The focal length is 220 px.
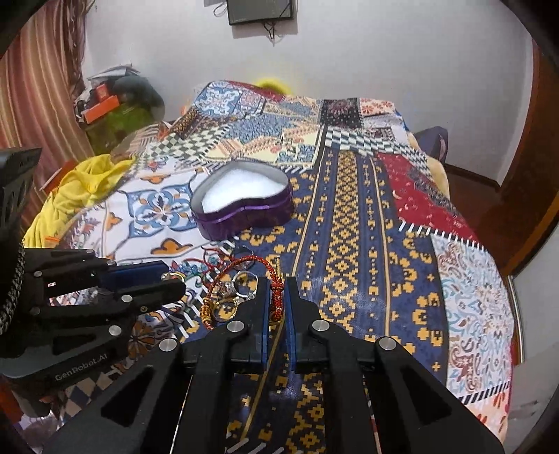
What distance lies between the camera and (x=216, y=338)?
0.233 ft

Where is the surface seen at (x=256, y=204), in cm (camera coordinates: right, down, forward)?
(-1.4, -2.4, 19.2)

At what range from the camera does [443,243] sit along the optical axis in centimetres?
16.2

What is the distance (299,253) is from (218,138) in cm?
28.0

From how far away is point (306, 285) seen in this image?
15.4 centimetres

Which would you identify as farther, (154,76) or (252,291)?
(154,76)

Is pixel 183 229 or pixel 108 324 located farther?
pixel 183 229

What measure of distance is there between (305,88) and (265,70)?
0.296 metres

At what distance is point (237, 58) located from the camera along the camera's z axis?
3.567ft

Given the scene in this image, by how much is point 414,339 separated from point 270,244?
140 mm

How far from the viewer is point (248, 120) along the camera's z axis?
382mm

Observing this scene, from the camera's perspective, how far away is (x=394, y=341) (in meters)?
0.065

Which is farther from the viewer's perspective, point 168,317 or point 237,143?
point 237,143

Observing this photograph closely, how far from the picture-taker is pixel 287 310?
0.303 feet

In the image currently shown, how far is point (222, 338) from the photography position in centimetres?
7.1

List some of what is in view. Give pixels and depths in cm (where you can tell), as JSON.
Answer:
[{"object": "patchwork bedspread", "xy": [367, 227], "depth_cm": 18.5}, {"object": "red braided bracelet", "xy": [276, 297]}]

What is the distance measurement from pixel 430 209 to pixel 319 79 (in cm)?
131.4

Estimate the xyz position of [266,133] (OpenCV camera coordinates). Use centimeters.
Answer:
(-1.0, -16.3, 33.3)
